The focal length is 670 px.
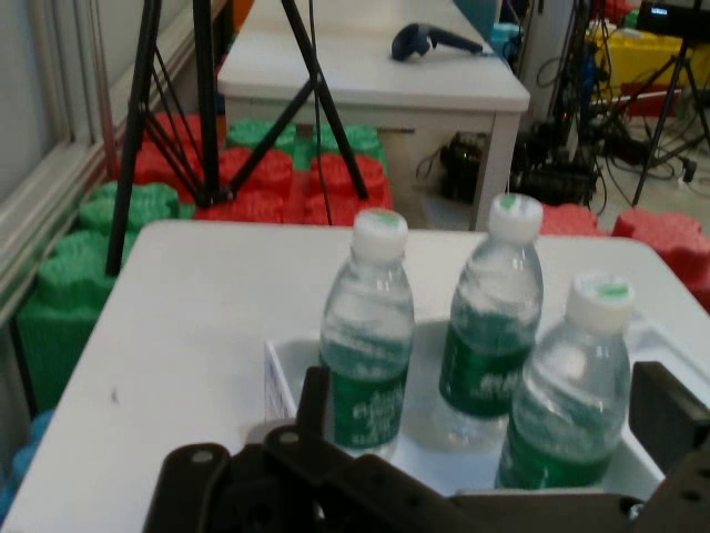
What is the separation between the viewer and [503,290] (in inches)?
16.93

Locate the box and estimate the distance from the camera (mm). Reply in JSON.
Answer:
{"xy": [279, 382], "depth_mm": 447}

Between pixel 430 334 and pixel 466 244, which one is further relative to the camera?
pixel 466 244

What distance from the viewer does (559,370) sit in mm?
356

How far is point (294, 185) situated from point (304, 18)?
871 millimetres

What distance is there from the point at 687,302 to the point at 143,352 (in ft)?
1.79

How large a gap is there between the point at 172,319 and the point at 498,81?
37.74 inches

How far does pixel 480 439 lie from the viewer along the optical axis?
0.50 metres

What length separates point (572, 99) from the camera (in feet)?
6.91

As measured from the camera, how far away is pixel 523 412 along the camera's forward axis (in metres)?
0.38

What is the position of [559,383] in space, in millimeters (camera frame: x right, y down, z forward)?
(108, 62, 356)

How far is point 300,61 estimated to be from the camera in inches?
55.08

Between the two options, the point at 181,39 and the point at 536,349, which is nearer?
the point at 536,349

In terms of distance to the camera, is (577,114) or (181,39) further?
(577,114)

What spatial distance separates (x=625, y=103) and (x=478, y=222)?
133.2 cm

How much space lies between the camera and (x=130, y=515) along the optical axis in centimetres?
44.2

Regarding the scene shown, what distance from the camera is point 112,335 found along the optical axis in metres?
0.60

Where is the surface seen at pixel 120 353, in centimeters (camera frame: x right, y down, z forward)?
(-20.2, 7.5, 57.8)
